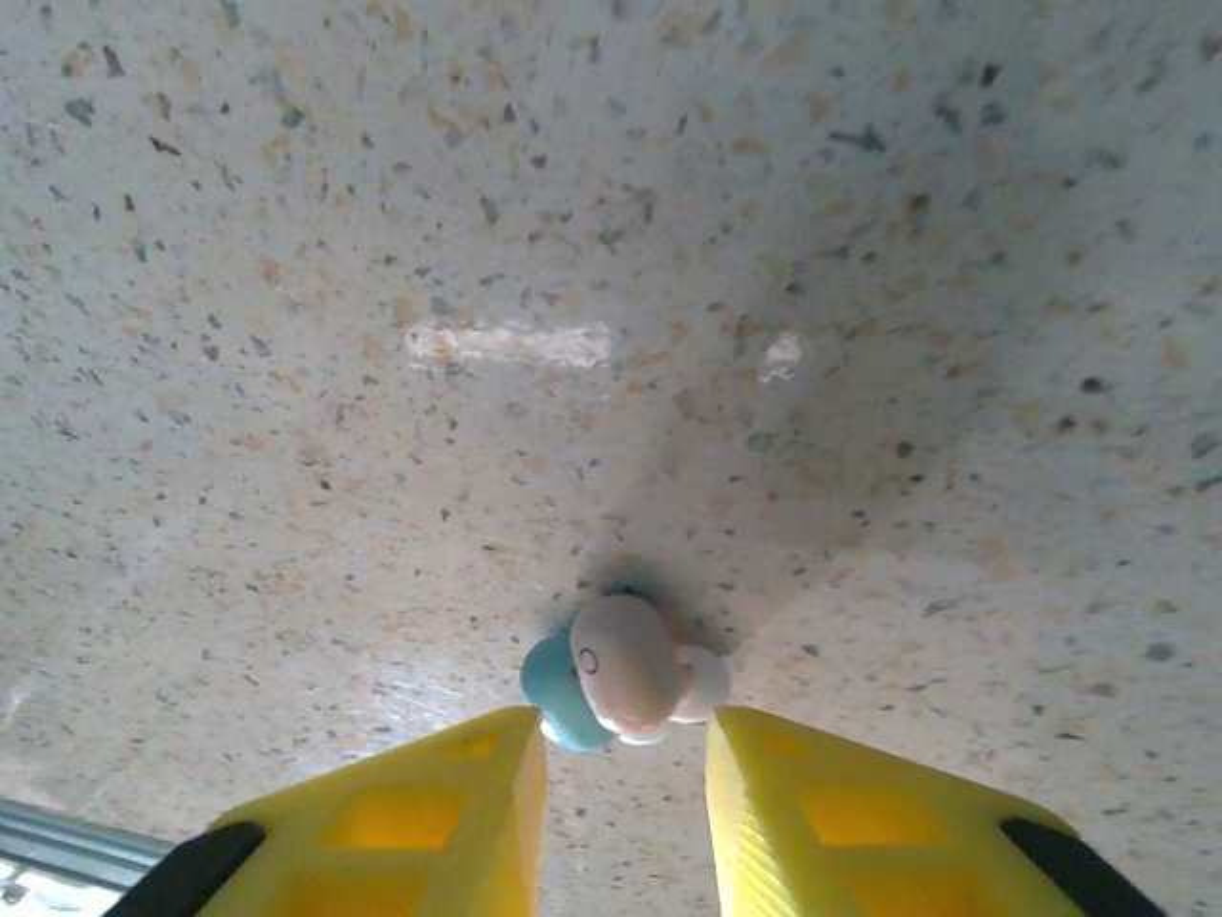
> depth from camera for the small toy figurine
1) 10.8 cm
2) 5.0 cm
1
